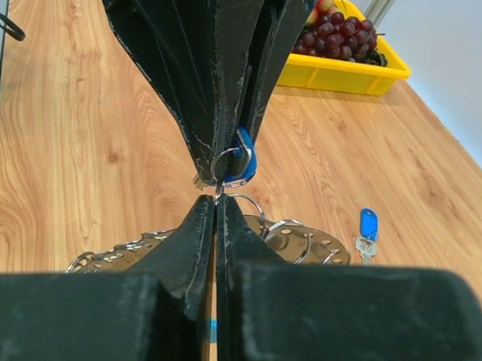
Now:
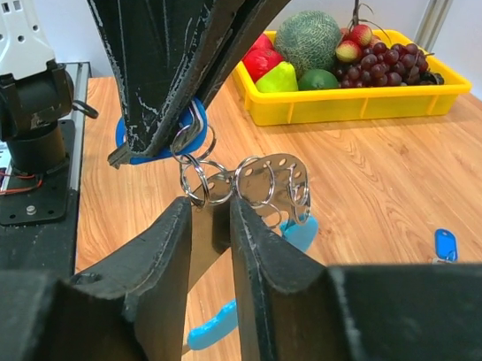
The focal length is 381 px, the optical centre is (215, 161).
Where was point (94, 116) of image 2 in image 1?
[19, 37]
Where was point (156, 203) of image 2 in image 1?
[88, 151]
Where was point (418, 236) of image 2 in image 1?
[346, 214]
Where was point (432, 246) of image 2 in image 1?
[357, 224]
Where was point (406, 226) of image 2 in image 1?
[337, 203]
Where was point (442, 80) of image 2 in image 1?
[386, 62]
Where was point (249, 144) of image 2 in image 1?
hidden
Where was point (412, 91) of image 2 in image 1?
[359, 69]
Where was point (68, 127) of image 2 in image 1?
out of view
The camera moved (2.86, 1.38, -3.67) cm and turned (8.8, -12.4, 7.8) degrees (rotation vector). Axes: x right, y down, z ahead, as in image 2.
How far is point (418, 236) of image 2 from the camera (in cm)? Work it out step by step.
In image 1: (346, 214)
Lens distortion: small
With the camera's turn undone = (346, 214) rotated by (-8.8, 12.4, -7.8) degrees = (465, 258)
Disparity in x = 465 − 418 = 47 px
Pixels from centre = 465 − 215 = 250 px
Depth = (focal length × move right − pixels from centre × move ahead) ÷ disparity = (381 × 2.86 − 250 × (-3.67)) ÷ 47 = (1089.66 − (-917.5)) ÷ 47 = 2007.16 ÷ 47 = 42.7 cm
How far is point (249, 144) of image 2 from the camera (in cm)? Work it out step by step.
In image 1: hidden, so can't triangulate
Depth ≈ 56.0 cm
